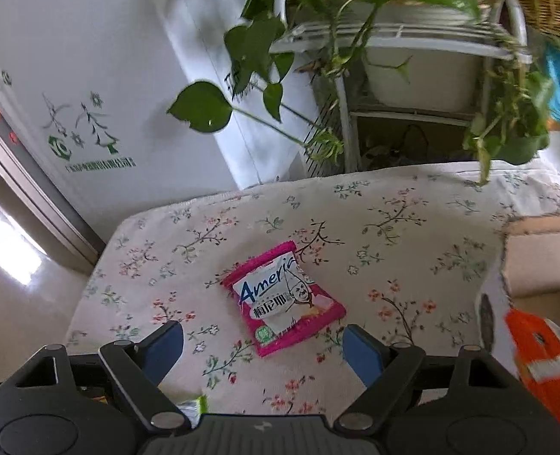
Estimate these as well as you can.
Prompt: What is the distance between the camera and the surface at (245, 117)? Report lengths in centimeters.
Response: Approximately 35.2 centimeters.

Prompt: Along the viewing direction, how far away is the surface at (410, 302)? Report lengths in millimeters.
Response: Somewhere near 223 millimeters.

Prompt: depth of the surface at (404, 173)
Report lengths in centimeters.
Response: The surface at (404, 173) sits about 32.8 centimeters away.

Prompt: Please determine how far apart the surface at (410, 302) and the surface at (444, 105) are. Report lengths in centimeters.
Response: Looks like 39.3 centimeters.

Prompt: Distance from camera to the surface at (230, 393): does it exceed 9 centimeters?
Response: yep

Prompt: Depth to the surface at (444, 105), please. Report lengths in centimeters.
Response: Its depth is about 45.7 centimeters.

